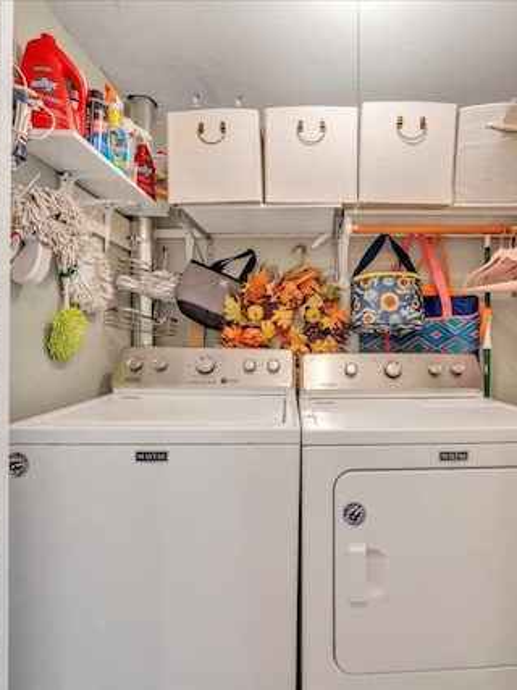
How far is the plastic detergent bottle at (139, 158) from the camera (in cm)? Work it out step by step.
Edges: (126, 118), (156, 198)
Actual span ≈ 38.1 cm
Span in pixels = sqrt((156 - 126)^2 + (198 - 118)^2) = 85 px
Focal length ≈ 390 px
Distance = focal length * actual span / span in pixels = 390 * 38.1 / 85 = 174.8 cm
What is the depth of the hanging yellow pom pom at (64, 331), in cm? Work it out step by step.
Edges: (73, 306), (58, 363)
Actual span ≈ 22.6 cm
Span in pixels = sqrt((73 - 58)^2 + (363 - 306)^2) = 59 px
Distance = focal length * actual span / span in pixels = 390 * 22.6 / 59 = 149.4 cm
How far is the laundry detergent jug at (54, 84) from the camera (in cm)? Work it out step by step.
Edges: (44, 33), (64, 129)
Actual span ≈ 31.1 cm
Span in pixels = sqrt((64 - 44)^2 + (129 - 33)^2) = 98 px
Distance = focal length * actual span / span in pixels = 390 * 31.1 / 98 = 123.8 cm
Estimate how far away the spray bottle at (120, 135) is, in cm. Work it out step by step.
Edges: (114, 87), (118, 167)
Actual span ≈ 31.3 cm
Span in pixels = sqrt((118 - 114)^2 + (167 - 87)^2) = 80 px
Distance = focal length * actual span / span in pixels = 390 * 31.3 / 80 = 152.6 cm
